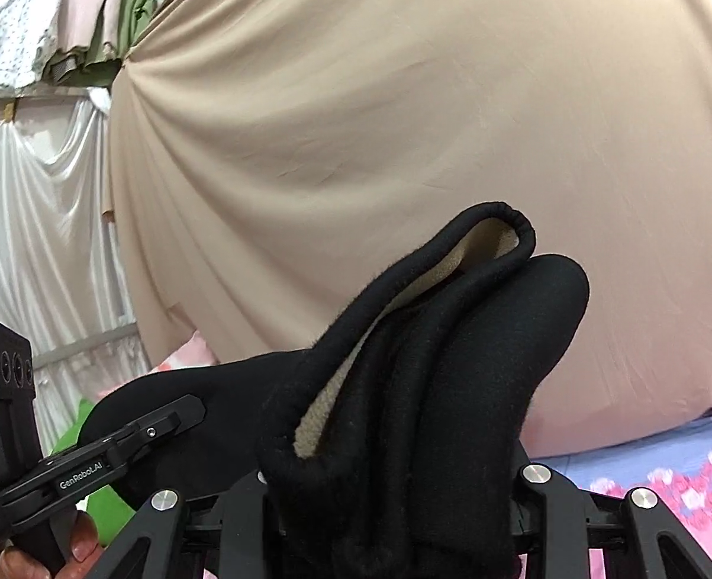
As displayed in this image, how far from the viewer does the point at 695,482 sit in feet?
0.92

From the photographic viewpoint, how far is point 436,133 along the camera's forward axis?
37.2 cm

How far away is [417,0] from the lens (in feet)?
1.06

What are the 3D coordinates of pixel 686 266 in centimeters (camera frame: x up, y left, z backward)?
(3.3, -35.5, -27.8)

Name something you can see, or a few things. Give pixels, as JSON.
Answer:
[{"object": "green cushion", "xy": [109, 514]}]

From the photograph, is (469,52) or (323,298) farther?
(323,298)

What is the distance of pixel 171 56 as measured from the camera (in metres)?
0.57

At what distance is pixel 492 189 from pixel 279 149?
0.961 ft

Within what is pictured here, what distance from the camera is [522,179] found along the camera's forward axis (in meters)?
0.34

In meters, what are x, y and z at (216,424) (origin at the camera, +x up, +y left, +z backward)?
(-0.073, 0.080, -0.185)

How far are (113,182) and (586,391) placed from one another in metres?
1.12

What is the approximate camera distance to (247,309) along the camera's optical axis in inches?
25.53

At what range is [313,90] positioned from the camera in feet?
1.39

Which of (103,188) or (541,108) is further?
(103,188)

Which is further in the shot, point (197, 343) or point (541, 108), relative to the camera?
point (197, 343)

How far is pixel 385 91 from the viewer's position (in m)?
0.38

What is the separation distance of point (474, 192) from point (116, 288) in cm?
93.8

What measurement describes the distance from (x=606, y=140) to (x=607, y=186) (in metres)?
0.05
